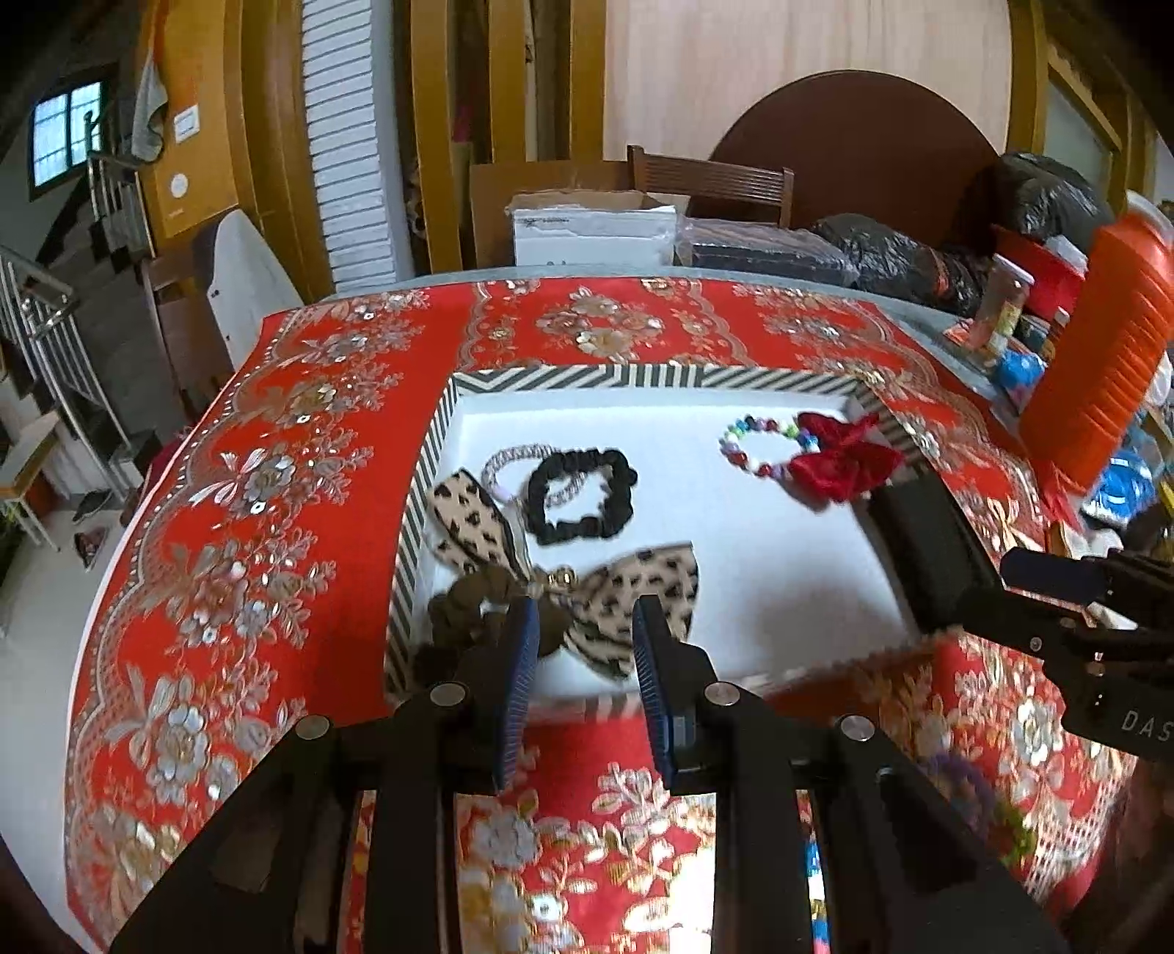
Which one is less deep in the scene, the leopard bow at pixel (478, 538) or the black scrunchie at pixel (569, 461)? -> the leopard bow
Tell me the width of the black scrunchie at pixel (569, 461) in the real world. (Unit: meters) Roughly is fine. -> 0.06m
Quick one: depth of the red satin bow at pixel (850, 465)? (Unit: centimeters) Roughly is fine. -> 27cm
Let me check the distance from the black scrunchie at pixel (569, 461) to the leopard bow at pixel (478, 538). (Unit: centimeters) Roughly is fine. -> 8cm
